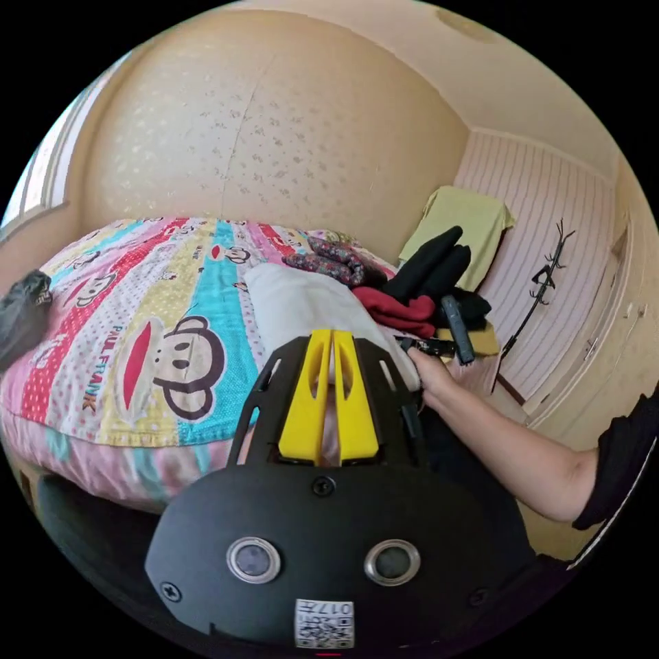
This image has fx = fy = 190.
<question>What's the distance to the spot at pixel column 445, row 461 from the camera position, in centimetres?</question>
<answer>Approximately 25.6 centimetres.</answer>
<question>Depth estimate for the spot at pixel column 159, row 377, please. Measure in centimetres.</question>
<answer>Approximately 18.2 centimetres.</answer>
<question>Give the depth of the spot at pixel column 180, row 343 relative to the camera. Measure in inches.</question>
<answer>Approximately 9.4 inches.</answer>
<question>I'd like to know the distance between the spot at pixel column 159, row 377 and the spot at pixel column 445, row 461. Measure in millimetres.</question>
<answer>Approximately 444 millimetres.</answer>
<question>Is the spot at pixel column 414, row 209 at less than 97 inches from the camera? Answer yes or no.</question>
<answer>Yes.</answer>
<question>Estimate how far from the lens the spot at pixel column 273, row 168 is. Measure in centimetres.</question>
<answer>Approximately 103.1 centimetres.</answer>
